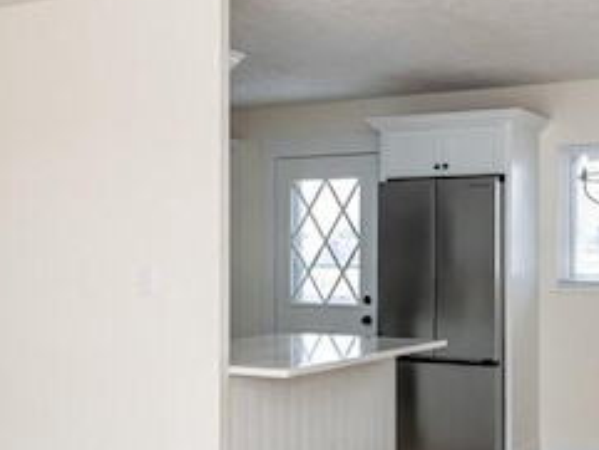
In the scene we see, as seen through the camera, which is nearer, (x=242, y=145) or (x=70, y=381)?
(x=70, y=381)

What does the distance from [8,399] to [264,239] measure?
11.2 ft

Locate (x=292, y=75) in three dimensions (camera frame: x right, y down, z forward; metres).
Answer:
(-0.05, -0.87, 6.37)

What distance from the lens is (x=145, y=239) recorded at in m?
4.27

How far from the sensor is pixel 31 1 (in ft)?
14.9

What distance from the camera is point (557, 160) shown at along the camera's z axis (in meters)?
6.78

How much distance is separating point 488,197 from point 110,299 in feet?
9.27

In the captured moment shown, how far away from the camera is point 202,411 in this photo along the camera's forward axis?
13.4 ft

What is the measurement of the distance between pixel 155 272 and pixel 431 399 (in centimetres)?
283

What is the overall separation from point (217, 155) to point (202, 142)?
86mm

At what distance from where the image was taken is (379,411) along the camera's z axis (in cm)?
542

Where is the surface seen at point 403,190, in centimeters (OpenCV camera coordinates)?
(64, -21, 669)

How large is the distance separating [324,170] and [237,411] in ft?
11.8

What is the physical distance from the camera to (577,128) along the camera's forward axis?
6.69 metres

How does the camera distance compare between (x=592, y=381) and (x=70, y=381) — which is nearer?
(x=70, y=381)

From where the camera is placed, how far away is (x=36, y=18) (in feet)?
15.0

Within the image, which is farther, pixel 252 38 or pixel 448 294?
pixel 448 294

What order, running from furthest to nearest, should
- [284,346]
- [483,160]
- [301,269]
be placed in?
[301,269] → [483,160] → [284,346]

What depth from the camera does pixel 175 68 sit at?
421 cm

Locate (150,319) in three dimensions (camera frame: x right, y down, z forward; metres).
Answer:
(-0.60, 0.38, 4.24)

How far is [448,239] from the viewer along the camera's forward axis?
21.4ft

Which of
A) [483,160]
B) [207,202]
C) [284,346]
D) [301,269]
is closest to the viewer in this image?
[207,202]

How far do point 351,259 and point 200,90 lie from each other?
3.45 metres
